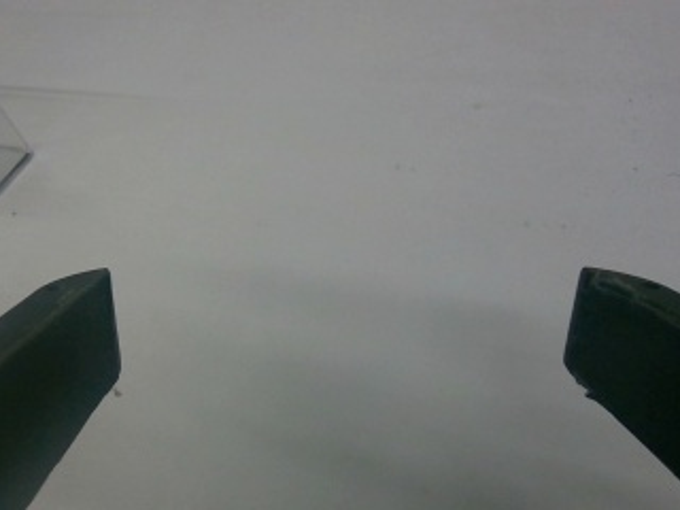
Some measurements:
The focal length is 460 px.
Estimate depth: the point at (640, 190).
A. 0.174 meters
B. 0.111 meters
A
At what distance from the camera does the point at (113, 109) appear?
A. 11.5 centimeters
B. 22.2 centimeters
B
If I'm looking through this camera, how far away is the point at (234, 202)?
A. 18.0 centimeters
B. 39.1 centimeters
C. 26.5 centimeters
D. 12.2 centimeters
A
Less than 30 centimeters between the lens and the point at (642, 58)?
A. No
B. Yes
B
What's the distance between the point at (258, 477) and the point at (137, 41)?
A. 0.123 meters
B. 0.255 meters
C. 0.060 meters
B
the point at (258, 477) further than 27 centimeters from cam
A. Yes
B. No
B
